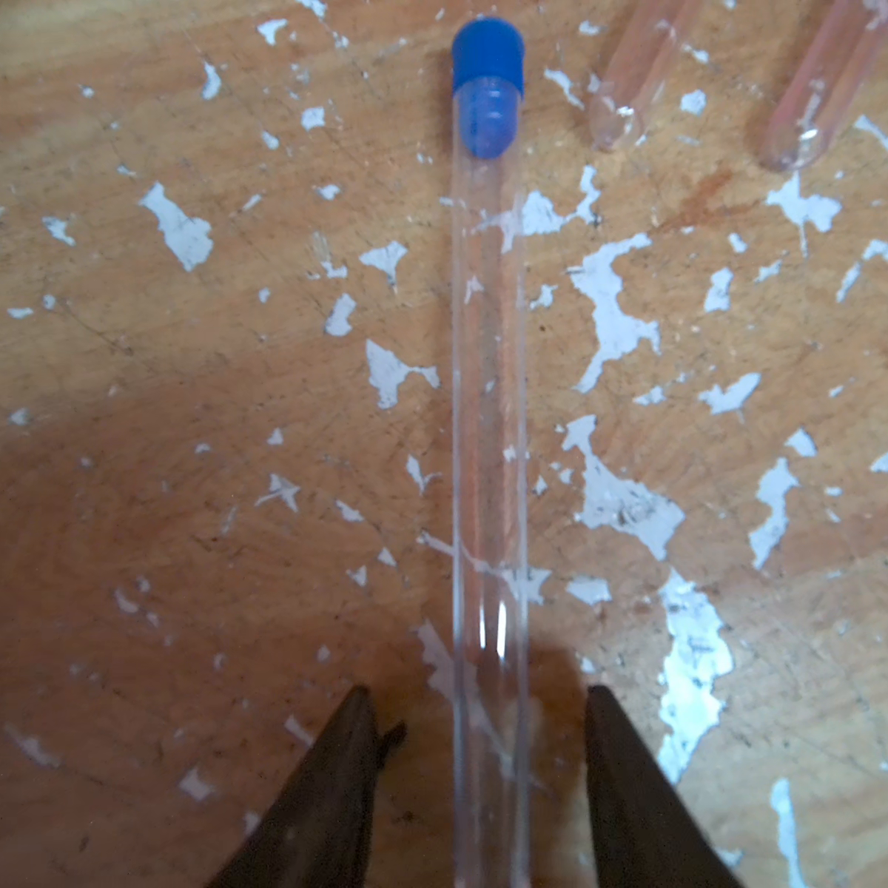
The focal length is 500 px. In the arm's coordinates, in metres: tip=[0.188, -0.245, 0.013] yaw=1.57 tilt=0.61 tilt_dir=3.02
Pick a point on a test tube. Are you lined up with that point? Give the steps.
Test tube: pixel (486, 384)
Spot straight below the gripper: (476, 711)
Gap right in the picture ≈ 0.002 m
Gap up in the picture ≈ 0.060 m
Picture right, in the arm's axes = (cos(yaw), sin(yaw)) = (cos(1.57), sin(1.57)) = (0.001, 1.000)
Picture up, in the arm's axes = (-sin(yaw), cos(yaw)) = (-1.000, 0.001)
Move = gap right × picture right + gap up × picture up = 0.002 × (0.001, 1.000) + 0.060 × (-1.000, 0.001) = (-0.060, 0.002) m
Goal = tip + move = (0.188, -0.245) + (-0.060, 0.002) = (0.128, -0.243) m
Length of the move = √((-0.060)² + 0.002²) = 0.060 m
Lined up (within 0.02 m)? 0.060 ≥ 0.02, so no
